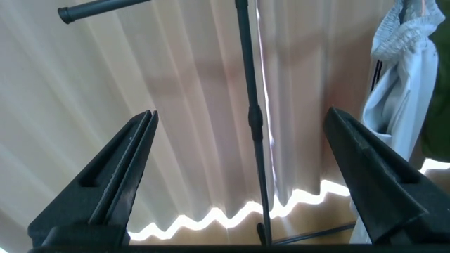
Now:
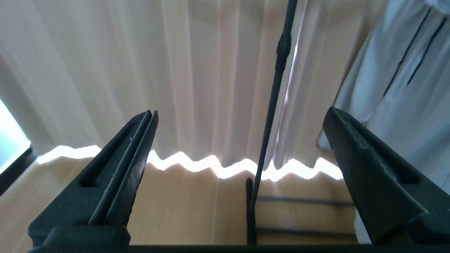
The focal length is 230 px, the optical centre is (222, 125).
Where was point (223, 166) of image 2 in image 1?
[228, 217]
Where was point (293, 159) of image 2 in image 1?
[297, 189]
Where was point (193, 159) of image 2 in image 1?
[196, 220]
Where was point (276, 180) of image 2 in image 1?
[286, 214]
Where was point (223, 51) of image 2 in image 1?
[194, 114]
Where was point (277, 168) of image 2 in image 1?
[283, 204]
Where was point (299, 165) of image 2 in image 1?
[304, 194]
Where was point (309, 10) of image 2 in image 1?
[268, 57]
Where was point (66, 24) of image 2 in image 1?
[25, 136]
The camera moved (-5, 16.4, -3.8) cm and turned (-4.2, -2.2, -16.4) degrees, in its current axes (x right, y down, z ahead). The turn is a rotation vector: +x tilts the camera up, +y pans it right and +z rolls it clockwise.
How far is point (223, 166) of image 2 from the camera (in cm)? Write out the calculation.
In image 1: (228, 217)
Lens distortion: small
With the camera's turn undone = (228, 217) rotated by (4.2, 2.2, 16.4) degrees = (213, 197)
Shift in y = 197 - 166 = 31 px
Pixels from centre = 197 - 125 = 72 px
Depth = (focal length * move down - pixels from centre * move ahead) / shift = (230 * 16.4 - 72 * (-3.8)) / 31 = (3772 - (-273.6)) / 31 = 4045.6 / 31 = 130.5 cm
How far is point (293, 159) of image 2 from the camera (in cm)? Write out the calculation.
In image 1: (297, 189)
Lens distortion: small
With the camera's turn undone = (297, 189) rotated by (4.2, 2.2, 16.4) degrees = (286, 192)
Shift in y = 192 - 159 = 33 px
Pixels from centre = 192 - 125 = 67 px
Depth = (focal length * move down - pixels from centre * move ahead) / shift = (230 * 16.4 - 67 * (-3.8)) / 33 = (3772 - (-254.6)) / 33 = 4026.6 / 33 = 122.0 cm
